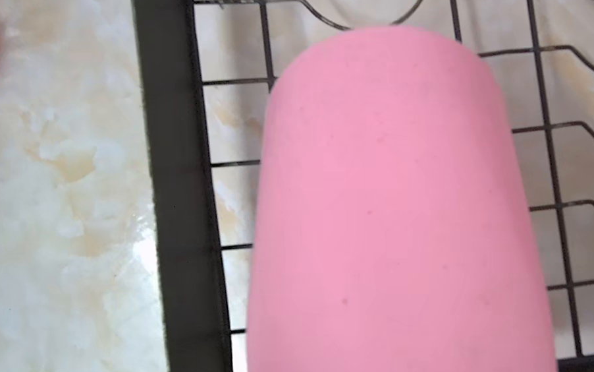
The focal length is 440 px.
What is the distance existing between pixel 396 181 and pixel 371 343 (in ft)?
0.09

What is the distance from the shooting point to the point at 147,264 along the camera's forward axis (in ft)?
0.82

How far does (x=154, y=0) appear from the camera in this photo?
0.632 feet

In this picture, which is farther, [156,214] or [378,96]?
[156,214]

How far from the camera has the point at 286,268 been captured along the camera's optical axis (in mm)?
87

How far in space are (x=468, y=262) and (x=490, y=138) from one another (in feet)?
0.10

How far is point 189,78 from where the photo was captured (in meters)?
0.22

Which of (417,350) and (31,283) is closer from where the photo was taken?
(417,350)

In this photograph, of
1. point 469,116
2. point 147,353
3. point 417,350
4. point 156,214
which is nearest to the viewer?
point 417,350

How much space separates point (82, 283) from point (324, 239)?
20.5 centimetres

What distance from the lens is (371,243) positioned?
79 millimetres

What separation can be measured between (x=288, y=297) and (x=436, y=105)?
0.05m

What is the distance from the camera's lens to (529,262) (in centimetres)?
8.1

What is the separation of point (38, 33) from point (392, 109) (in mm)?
235

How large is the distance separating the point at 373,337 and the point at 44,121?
0.24 meters

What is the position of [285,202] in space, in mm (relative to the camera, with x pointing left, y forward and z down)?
(1, 94, 3)

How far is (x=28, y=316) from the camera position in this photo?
0.26m

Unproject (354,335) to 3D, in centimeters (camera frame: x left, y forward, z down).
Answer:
(-1.0, 7.4, 2.3)

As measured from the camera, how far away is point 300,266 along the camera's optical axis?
0.09m

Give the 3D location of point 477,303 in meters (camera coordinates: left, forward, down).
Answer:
(-0.032, 0.073, 0.019)

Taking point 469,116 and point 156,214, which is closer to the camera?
point 469,116

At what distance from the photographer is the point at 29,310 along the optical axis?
258 mm

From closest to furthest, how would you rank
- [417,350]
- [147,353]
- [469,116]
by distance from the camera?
[417,350] < [469,116] < [147,353]
